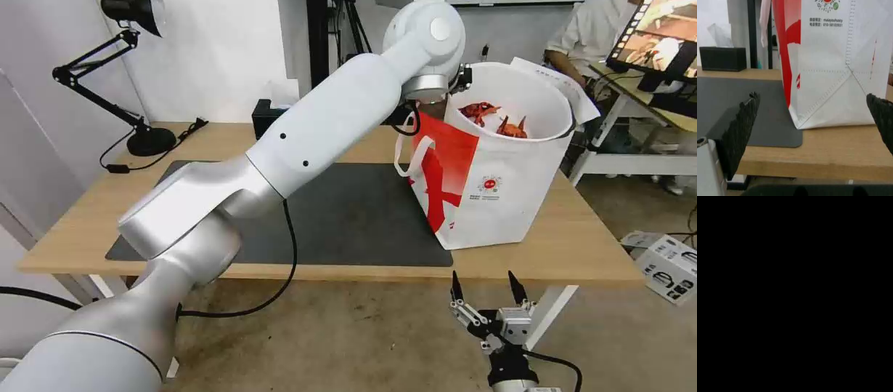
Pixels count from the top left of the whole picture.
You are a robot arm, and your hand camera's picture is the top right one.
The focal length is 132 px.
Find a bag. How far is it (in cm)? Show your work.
Location: (834, 67)
Edges: (781, 64), (889, 64)
Size in the image = 889 − 781 = 108 px
True size ≈ 21.1 cm
Depth = focal length × true size ÷ size in the image = 132 × 21.1 ÷ 108 = 25.8 cm
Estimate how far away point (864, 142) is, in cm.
23.2
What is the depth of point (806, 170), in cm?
19.0
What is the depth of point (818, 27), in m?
0.226
